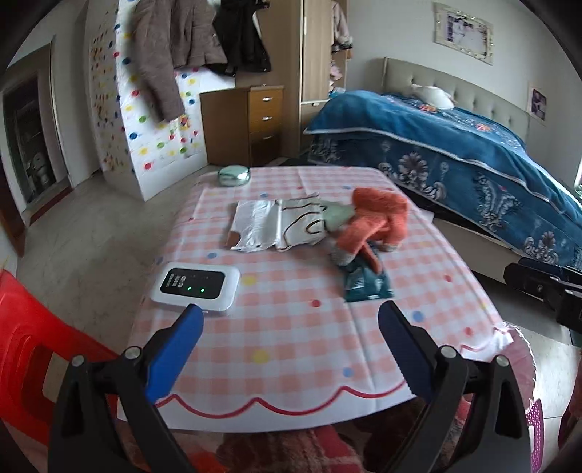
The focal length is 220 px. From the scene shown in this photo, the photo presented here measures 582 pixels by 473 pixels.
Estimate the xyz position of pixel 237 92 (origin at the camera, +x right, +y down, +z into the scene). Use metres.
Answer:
(-0.326, -0.944, 1.124)

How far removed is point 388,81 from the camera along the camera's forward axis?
1705 mm

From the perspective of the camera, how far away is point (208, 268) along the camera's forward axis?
0.23 m

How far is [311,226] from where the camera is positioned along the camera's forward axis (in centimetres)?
28.3

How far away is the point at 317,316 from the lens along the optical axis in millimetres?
208

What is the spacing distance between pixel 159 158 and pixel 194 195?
1123mm

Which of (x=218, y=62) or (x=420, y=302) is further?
(x=218, y=62)

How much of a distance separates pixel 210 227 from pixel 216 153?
55.53 inches

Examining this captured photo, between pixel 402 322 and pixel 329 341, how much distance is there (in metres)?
0.12

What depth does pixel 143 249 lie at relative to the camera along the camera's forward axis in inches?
35.13

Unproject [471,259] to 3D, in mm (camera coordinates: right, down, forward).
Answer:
(656, 50, 618)

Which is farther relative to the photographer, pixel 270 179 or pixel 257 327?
pixel 270 179

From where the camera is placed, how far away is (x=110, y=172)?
1.28 meters

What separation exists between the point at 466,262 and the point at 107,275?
1.48 metres

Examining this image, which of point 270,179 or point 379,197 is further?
point 270,179

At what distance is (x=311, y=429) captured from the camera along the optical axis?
0.13 meters

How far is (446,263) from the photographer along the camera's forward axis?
0.26 m

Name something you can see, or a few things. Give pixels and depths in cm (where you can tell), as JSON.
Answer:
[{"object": "orange knit garment", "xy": [378, 218], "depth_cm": 25.2}, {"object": "dark green packet", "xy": [367, 284], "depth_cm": 22.7}, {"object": "table", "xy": [291, 328], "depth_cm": 19.8}, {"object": "bed", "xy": [473, 153]}]
